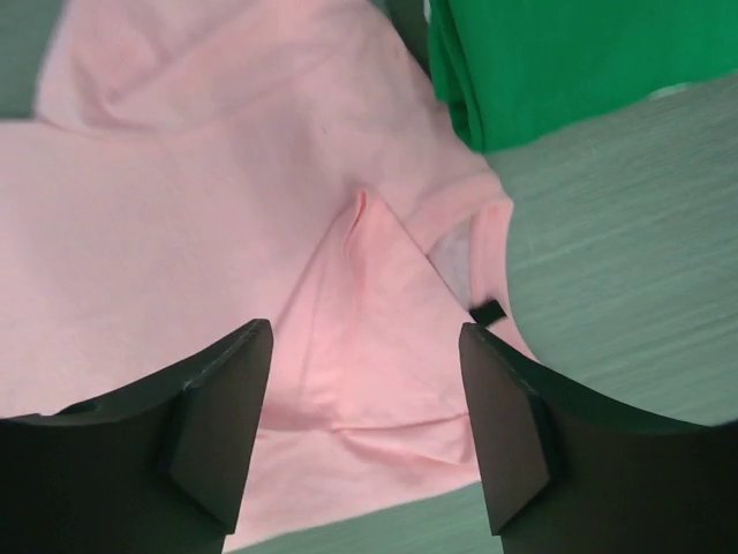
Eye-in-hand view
Query: Compute the distance along the gripper's forward axis from the finger tips to the pink cloth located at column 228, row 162. A rough figure will do.
Result: 0.14 m.
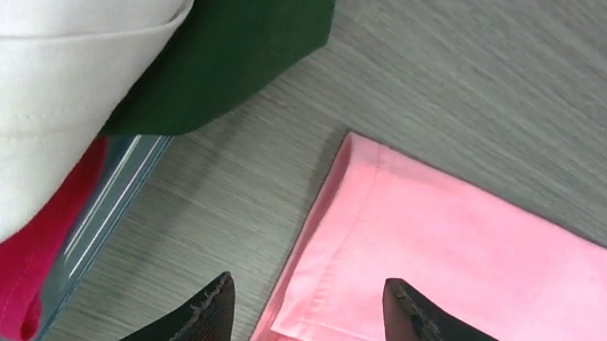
Query: Compute the distance along the gripper's forward axis from the finger tips to the pink cloth located at column 568, row 302. A rough figure will do.
Result: 0.07 m.
